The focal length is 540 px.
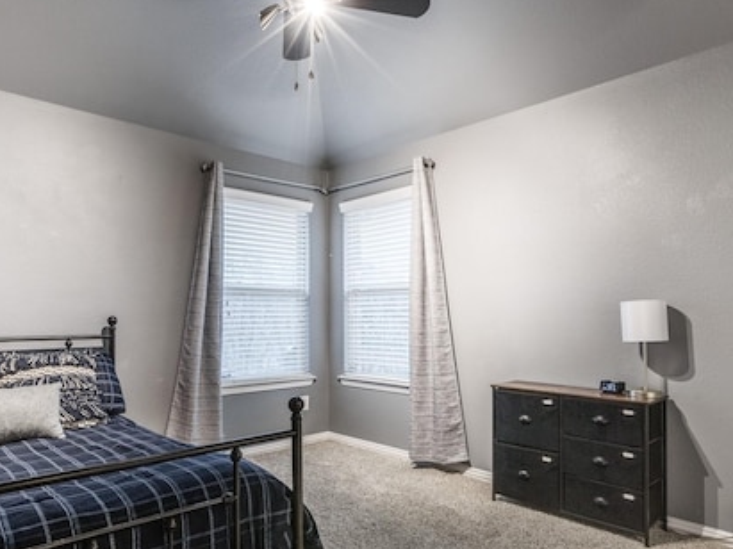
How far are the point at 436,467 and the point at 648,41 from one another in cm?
295

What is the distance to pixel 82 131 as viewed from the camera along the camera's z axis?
11.6 feet

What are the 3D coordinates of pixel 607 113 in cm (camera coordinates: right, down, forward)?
(140, -93, 326)

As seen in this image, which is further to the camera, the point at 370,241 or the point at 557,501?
the point at 370,241

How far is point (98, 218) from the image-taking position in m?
3.59

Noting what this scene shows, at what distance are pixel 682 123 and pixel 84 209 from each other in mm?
3589

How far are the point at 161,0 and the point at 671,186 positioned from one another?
9.74 ft

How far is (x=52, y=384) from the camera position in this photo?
8.79 feet

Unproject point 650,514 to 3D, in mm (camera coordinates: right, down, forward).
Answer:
(1445, 1230, 2720)

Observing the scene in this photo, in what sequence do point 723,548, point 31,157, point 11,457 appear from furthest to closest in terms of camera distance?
1. point 31,157
2. point 723,548
3. point 11,457

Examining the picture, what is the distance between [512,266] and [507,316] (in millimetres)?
337

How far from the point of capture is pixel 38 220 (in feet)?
10.9

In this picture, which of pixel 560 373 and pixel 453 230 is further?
pixel 453 230

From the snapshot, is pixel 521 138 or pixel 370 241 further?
pixel 370 241

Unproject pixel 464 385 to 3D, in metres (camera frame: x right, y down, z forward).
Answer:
(0.71, 0.82, 3.88)

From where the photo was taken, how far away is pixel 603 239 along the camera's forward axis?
3.24 meters

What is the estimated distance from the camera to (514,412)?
3.21 meters

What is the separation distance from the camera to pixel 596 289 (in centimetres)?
325

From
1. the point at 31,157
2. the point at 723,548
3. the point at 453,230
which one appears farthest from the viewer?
the point at 453,230

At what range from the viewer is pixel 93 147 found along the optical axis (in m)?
3.59

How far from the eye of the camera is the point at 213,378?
380 cm

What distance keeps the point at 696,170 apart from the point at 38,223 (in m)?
3.79

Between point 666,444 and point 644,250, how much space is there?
3.51ft
